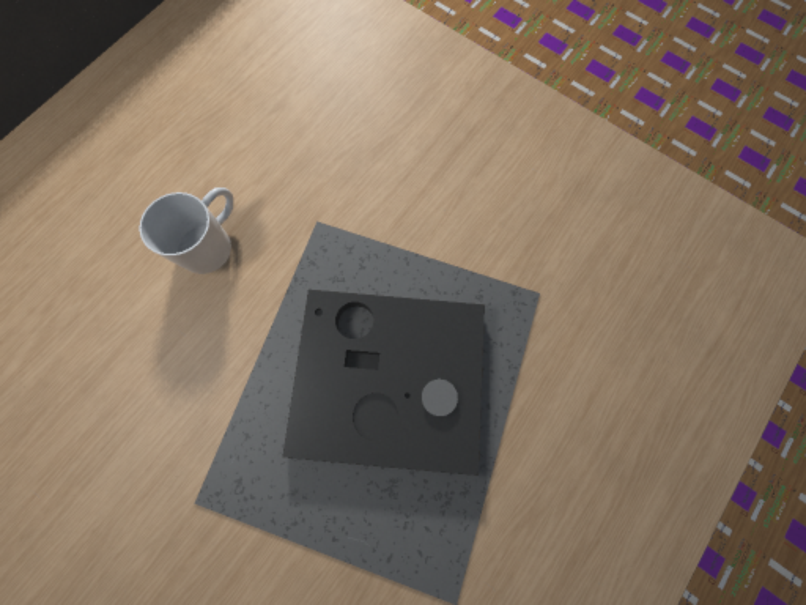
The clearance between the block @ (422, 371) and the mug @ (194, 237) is 12.2 centimeters.
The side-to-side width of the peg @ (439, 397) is 4.1 centimeters.
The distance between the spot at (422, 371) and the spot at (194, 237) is 35.0 centimeters.
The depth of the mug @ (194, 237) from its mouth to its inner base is 7.4 centimeters.
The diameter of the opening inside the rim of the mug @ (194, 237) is 7.5 centimeters.
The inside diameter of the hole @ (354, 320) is 4.6 centimeters.
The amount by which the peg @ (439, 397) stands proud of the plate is 0.8 centimeters.
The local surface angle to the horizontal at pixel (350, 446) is 0 degrees.
